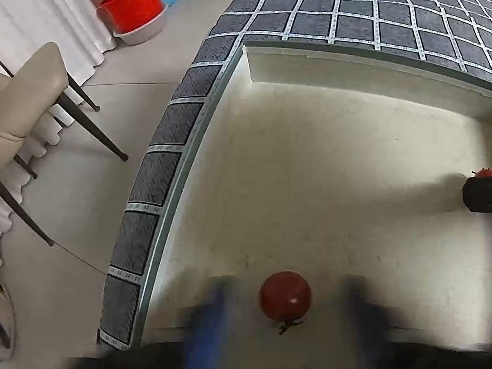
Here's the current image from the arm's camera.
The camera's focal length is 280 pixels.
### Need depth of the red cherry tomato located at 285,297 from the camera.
10.9 cm

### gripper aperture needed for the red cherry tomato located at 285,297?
2.3 cm

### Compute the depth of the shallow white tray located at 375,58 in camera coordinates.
14.8 cm

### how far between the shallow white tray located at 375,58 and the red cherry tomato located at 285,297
14.5 cm

